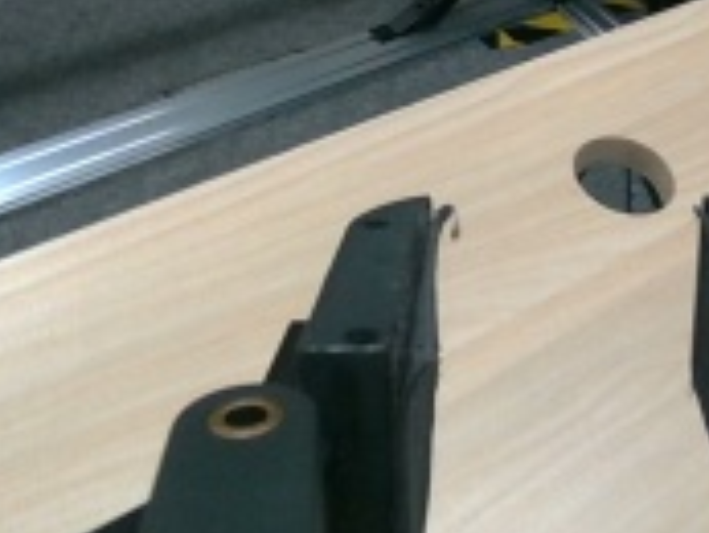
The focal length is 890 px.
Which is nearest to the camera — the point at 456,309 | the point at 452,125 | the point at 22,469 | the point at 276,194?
the point at 22,469

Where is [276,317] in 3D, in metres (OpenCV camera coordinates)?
(-0.027, 0.019, 0.343)

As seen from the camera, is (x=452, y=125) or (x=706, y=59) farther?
(x=706, y=59)

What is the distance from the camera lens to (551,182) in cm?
39.6

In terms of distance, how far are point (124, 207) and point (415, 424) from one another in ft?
3.67

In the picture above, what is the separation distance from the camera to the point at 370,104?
130.7 centimetres

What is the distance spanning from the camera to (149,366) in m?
0.33

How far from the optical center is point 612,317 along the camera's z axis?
1.160ft

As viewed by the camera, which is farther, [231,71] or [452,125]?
[231,71]

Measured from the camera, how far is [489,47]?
1.40 meters

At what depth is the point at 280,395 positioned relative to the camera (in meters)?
0.08

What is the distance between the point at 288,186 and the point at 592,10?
1.24m

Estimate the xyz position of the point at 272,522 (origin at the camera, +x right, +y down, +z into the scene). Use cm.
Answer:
(-0.5, 1.7, 6.1)

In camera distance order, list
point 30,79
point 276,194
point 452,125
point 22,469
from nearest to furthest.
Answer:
point 22,469
point 276,194
point 452,125
point 30,79

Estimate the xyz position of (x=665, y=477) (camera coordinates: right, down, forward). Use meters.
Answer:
(0.112, 0.076, 0.313)

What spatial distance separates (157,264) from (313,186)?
72mm

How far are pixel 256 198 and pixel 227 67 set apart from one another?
1004mm

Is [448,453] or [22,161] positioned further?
[22,161]

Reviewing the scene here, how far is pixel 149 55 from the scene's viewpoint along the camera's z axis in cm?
133.5

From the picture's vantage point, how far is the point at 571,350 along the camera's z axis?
0.34 metres

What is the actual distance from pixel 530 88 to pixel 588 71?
0.04 m

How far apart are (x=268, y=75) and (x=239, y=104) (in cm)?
7.3

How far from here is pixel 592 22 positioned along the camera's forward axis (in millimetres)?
1450
